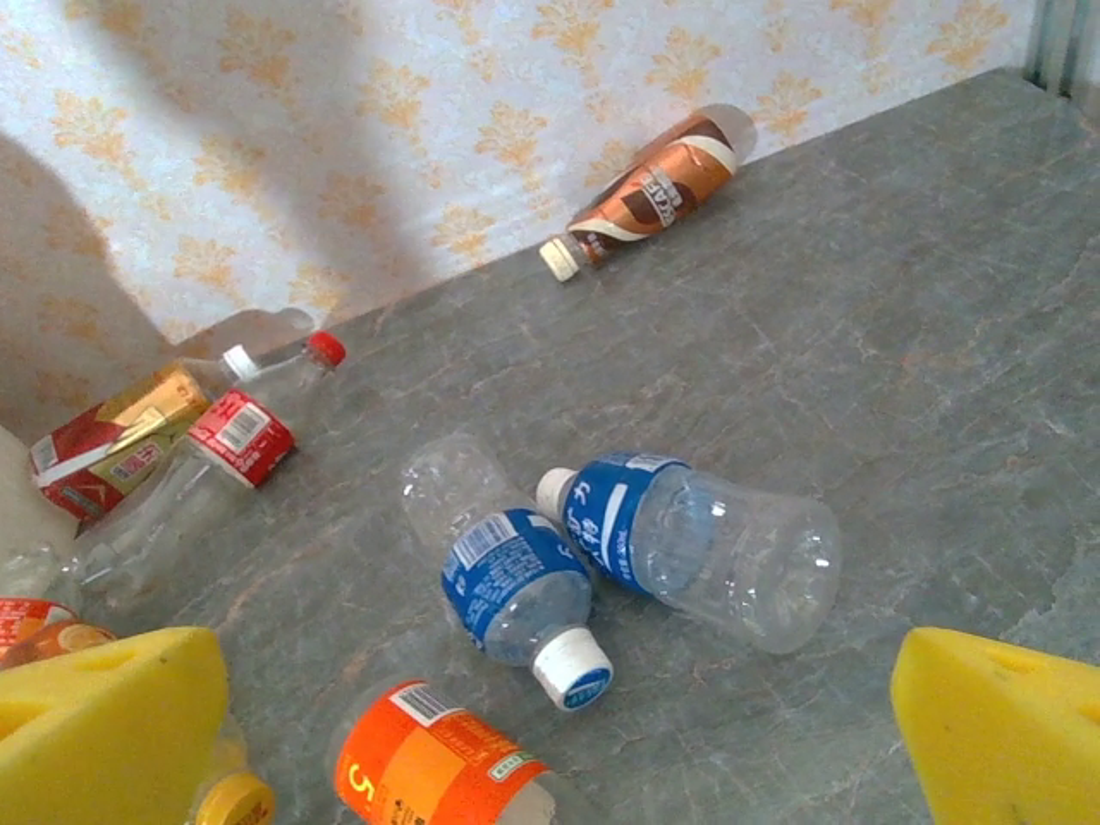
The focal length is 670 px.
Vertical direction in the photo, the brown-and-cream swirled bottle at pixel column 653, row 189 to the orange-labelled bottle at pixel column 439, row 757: down.
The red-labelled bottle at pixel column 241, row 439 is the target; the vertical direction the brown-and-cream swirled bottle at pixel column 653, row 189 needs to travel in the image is down.
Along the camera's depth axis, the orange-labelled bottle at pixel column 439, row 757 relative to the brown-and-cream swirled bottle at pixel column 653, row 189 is closer.
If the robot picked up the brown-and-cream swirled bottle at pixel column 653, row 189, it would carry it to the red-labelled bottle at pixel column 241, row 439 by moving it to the left in the frame.
